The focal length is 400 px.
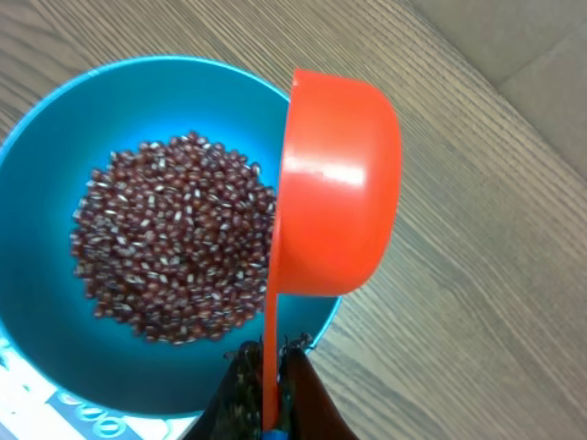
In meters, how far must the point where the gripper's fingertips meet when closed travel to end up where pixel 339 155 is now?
0.053

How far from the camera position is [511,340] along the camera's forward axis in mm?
315

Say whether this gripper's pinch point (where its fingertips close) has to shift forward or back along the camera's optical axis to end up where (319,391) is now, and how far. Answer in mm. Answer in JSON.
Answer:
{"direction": "back", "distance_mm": 26}

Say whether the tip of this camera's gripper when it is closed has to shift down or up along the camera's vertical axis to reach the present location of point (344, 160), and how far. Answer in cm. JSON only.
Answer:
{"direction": "up", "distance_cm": 4.9}

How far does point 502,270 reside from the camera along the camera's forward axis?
0.324 m

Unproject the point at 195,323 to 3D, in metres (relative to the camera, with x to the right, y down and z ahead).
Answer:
(-0.056, 0.058, 0.223)

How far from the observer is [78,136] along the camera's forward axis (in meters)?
0.201

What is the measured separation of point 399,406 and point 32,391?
0.239 metres

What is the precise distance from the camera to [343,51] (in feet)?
1.086

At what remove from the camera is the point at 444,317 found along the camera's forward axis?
12.07 inches

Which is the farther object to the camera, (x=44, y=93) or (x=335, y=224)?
(x=44, y=93)

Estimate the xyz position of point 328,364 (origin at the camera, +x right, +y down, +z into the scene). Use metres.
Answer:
(0.024, 0.102, 0.282)

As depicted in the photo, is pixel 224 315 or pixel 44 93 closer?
pixel 224 315

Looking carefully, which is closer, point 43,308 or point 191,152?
point 43,308

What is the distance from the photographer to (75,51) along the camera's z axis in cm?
28.4

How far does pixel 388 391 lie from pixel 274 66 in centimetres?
26.2

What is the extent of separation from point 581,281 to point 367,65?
25.6cm

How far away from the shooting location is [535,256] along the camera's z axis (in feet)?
1.094

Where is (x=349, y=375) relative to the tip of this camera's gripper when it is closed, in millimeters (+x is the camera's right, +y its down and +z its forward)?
(43, 76, 188)

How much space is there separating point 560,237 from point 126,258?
0.343 metres

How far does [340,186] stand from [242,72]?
11.9 centimetres

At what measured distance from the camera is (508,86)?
0.350 m

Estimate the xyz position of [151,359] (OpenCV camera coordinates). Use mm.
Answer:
(-75, 74, 207)

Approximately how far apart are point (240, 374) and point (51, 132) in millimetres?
168

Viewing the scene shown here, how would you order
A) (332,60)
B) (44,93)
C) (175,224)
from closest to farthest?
(175,224), (44,93), (332,60)

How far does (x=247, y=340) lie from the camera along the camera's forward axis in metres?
0.224

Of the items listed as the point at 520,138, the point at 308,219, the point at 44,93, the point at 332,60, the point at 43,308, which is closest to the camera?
the point at 308,219
